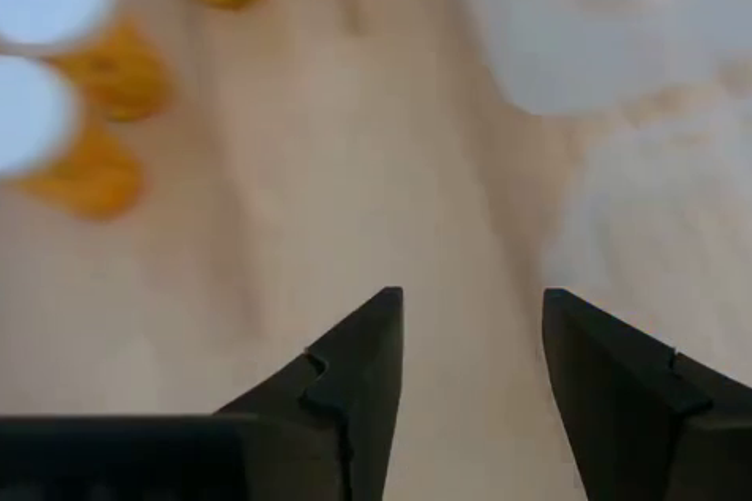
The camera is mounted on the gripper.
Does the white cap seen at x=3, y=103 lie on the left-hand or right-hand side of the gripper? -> Left
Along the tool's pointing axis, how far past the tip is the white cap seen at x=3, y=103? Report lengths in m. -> 0.082m
